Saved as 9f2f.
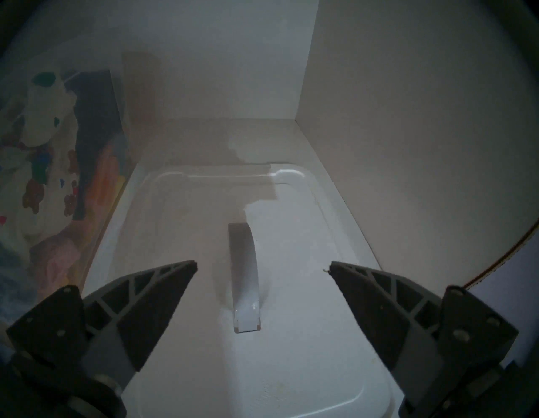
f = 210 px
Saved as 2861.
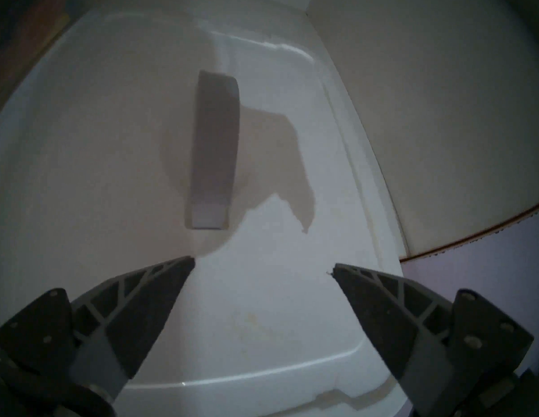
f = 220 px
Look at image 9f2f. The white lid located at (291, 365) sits 7.0 inches from the camera.
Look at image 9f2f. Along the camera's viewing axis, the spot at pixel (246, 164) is 15.4 inches out.
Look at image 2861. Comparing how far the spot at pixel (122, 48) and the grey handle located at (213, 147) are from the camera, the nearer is the grey handle located at (213, 147).
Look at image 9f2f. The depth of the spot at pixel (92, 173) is 8.8 inches.
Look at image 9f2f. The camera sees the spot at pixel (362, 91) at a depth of 11.4 inches.
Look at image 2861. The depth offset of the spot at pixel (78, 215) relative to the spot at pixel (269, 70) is -4.9 inches.
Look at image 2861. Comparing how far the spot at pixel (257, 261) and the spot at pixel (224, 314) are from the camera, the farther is the spot at pixel (257, 261).
